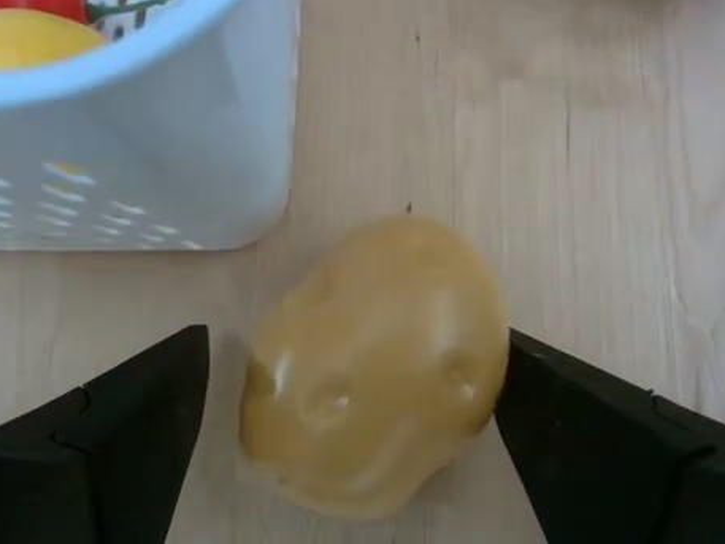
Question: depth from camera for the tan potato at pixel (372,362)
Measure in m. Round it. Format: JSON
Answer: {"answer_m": 0.08}

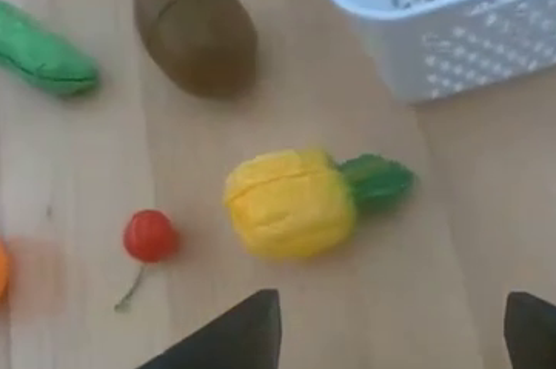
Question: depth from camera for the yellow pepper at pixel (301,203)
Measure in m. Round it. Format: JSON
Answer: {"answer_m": 0.20}

